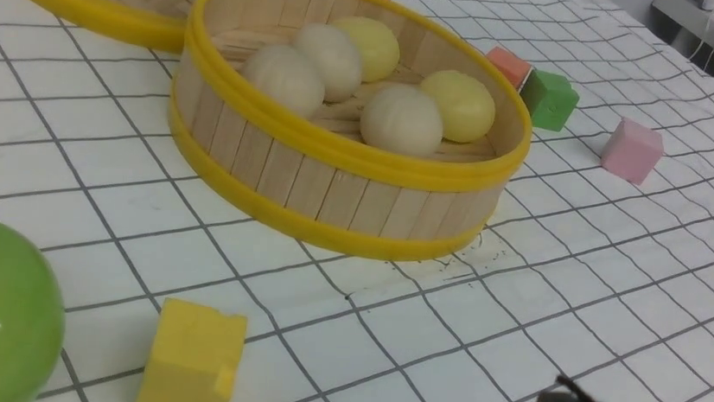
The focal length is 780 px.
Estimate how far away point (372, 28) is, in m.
0.52
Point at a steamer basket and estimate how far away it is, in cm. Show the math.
Pixel: (371, 202)
Edge pixels: (184, 50), (502, 189)
Size in pixels = √((502 − 184)² + (189 − 50)²) = 347 px
Real size ≈ 19.4 cm
Depth = focal length × real size / size in pixels = 780 × 19.4 / 347 = 43.6 cm
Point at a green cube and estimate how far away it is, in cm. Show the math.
Pixel: (547, 94)
Edge pixels: (523, 86), (571, 114)
Size in pixels = √((571 − 523)² + (114 − 86)²) = 56 px
Real size ≈ 4.5 cm
Depth = focal length × real size / size in pixels = 780 × 4.5 / 56 = 62.7 cm
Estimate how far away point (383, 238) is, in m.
0.43
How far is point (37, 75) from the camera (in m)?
0.45
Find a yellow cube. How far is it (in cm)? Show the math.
Pixel: (187, 388)
Edge pixels: (149, 355), (234, 378)
Size in pixels = √((234 − 149)² + (378 − 355)²) = 88 px
Real size ≈ 3.4 cm
Depth = focal length × real size / size in pixels = 780 × 3.4 / 88 = 30.1 cm
